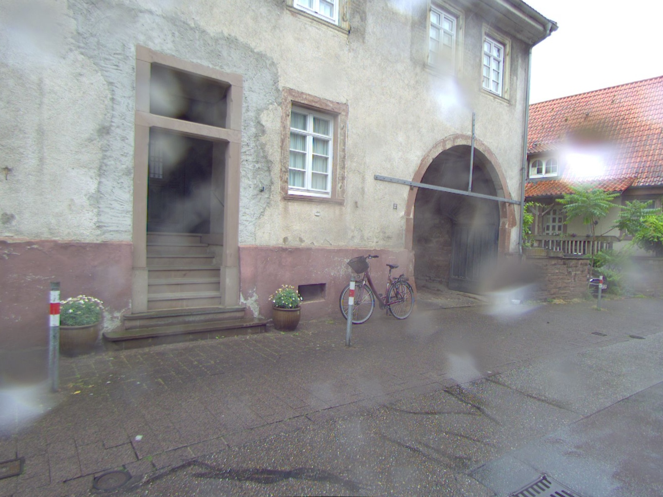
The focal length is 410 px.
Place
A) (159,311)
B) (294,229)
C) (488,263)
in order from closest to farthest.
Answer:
1. (159,311)
2. (294,229)
3. (488,263)

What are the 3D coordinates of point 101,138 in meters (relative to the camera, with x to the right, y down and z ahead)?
(-2.84, -1.31, 5.05)

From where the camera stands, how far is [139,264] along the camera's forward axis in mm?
6153

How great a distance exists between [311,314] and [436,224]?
23.1 ft

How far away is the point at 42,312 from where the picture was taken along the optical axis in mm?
3513

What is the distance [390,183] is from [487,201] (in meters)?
4.35

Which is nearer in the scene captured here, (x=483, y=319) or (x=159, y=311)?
(x=159, y=311)

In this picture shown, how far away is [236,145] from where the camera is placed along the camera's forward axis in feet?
20.3

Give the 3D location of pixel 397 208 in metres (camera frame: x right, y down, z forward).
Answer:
(1.34, -0.77, 8.33)

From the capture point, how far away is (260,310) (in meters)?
6.40

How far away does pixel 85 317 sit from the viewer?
4643 millimetres

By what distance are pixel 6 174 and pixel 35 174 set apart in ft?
0.84

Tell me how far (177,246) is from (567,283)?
1131 centimetres

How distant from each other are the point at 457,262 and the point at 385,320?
16.9ft

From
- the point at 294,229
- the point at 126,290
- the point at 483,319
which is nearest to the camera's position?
the point at 126,290

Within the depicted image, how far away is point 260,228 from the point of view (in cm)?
642

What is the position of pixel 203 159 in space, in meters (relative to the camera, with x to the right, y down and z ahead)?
(-2.41, -1.61, 7.68)

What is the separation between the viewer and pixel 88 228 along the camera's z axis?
500cm

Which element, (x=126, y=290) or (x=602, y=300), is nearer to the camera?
(x=126, y=290)

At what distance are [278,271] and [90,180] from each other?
2.89m

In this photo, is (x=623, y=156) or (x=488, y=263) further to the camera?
(x=623, y=156)

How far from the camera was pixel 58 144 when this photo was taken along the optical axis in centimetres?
480

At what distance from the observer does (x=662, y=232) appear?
48.4 feet
